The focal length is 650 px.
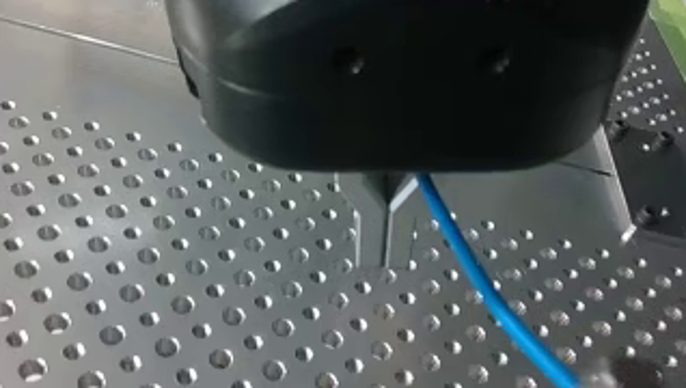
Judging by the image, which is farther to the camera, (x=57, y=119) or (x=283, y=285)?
(x=57, y=119)

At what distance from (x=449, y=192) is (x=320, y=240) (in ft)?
0.273

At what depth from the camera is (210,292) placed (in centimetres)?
26.4

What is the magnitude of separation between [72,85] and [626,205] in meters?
0.299

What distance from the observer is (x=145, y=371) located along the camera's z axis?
0.229 meters

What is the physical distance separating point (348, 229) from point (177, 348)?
99 millimetres

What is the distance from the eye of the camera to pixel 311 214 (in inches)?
12.03

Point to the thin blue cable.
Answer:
(486, 292)

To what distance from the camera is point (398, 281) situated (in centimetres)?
28.7

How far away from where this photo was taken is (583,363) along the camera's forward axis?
277mm

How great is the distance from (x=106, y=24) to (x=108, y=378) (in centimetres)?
23.2

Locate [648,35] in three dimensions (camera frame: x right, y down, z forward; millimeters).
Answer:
(248, -129, 544)

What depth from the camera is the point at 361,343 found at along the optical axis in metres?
0.259

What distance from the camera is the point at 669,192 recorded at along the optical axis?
1.245 ft

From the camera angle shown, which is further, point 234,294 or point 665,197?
point 665,197

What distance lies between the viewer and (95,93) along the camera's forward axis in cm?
33.4

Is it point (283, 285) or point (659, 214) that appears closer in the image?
point (283, 285)

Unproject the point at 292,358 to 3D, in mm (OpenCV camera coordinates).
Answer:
(-19, 63, 246)
